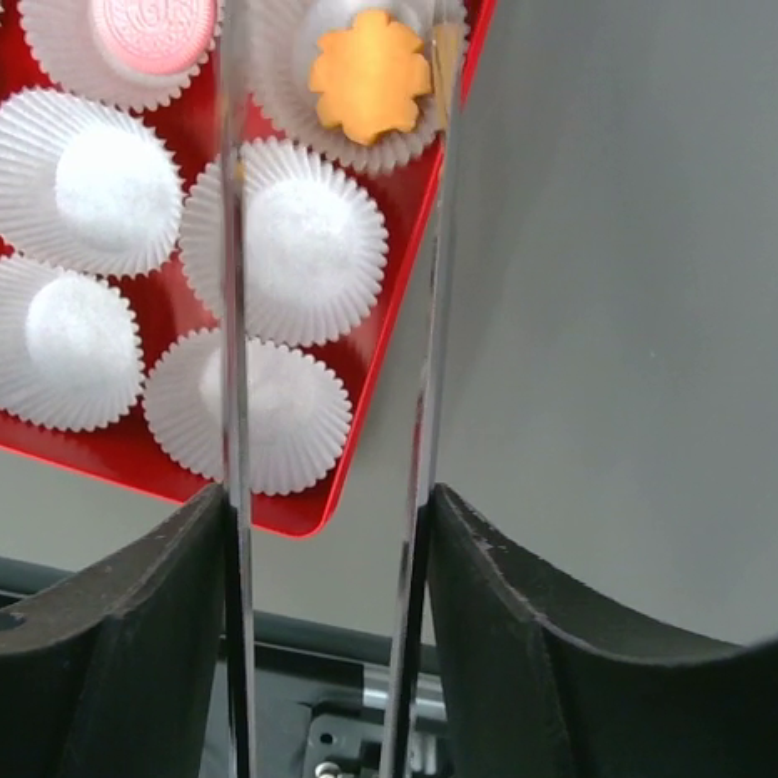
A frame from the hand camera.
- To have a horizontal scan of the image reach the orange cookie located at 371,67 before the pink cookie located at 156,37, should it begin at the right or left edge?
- right
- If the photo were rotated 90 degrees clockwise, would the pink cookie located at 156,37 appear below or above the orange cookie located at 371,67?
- above
